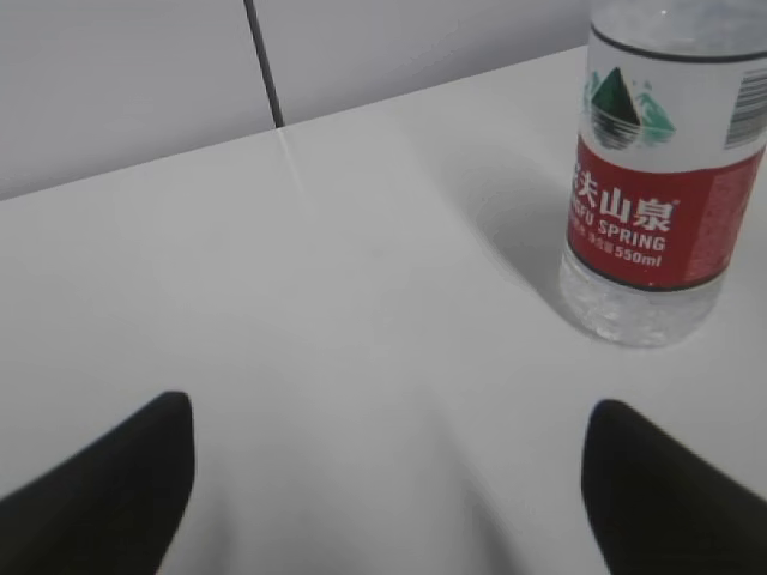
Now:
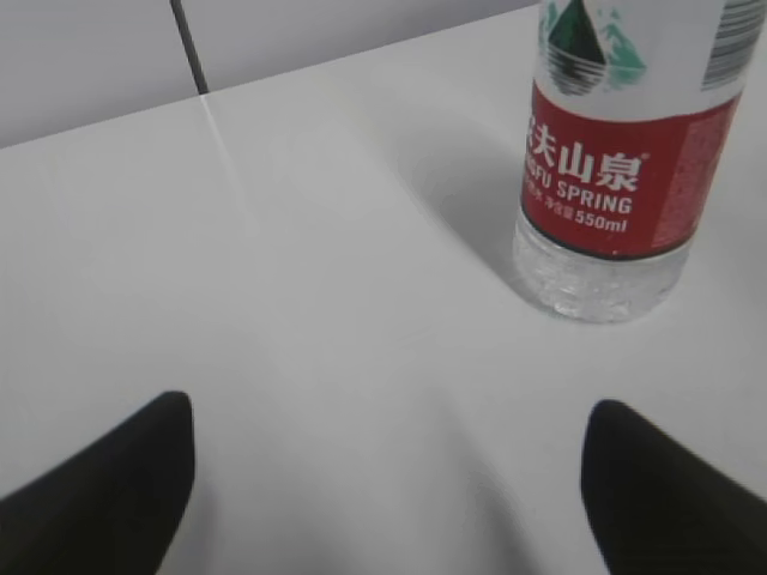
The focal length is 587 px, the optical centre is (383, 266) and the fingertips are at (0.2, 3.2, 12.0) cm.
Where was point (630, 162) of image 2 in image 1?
[663, 206]
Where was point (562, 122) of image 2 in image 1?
[603, 171]
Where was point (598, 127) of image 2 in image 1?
[634, 176]
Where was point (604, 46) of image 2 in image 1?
[639, 110]
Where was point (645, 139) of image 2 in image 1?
[675, 188]
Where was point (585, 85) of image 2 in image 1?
[623, 141]
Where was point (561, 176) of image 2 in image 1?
[602, 216]
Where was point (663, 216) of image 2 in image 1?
[694, 254]
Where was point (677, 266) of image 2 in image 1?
[711, 299]
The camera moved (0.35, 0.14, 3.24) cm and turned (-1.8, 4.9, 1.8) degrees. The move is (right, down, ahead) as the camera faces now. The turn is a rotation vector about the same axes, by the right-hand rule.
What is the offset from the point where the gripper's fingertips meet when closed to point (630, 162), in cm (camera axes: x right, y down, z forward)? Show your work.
Same point in image 1: (663, 206)
Lens distortion: small
Corrected for the turn = (663, 206) rotated by (1.8, -4.9, -1.8) degrees = (602, 182)
Shift in x = 602 - 630 = -28 px
Pixels from centre = 602 - 383 = 219 px
Depth = (focal length * move right - pixels from centre * move ahead) / shift = (587 * 0.35 - 219 * 3.24) / (-28) = (205.45 - 709.56) / (-28) = -504.11 / (-28) = 18.0 cm
Right of the camera = (x - centre x) * depth / focal length = (630 - 383) * 18.0 / 587 = 7.6 cm
Down from the camera = (y - centre y) * depth / focal length = (162 - 266) * 18.0 / 587 = -3.2 cm
From the fingertips = (right, down, depth) - fingertips = (7.6, -3.2, 18.0) - (0.2, 3.2, 12.0) = (7.4, -6.4, 6.0) cm
Between the fingers? no
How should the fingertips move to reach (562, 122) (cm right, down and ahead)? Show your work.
Same point in image 1: (603, 171)
Lens distortion: small
Corrected for the turn = (603, 171) rotated by (1.8, -4.9, -1.8) degrees = (545, 149)
Shift in y = 149 - 122 = 27 px
Pixels from centre = 149 - 266 = -117 px
Depth = (focal length * move down - pixels from centre * move ahead) / shift = (587 * 0.14 - (-117) * 3.24) / 27 = (82.18 - (-379.08)) / 27 = 461.26 / 27 = 17.1 cm
Right of the camera = (x - centre x) * depth / focal length = (562 - 383) * 17.1 / 587 = 5.2 cm
Down from the camera = (y - centre y) * depth / focal length = (122 - 266) * 17.1 / 587 = -4.2 cm
From the fingertips = (right, down, depth) - fingertips = (5.2, -4.2, 17.1) - (0.2, 3.2, 12.0) = (5.0, -7.4, 5.1) cm
Between the fingers? no
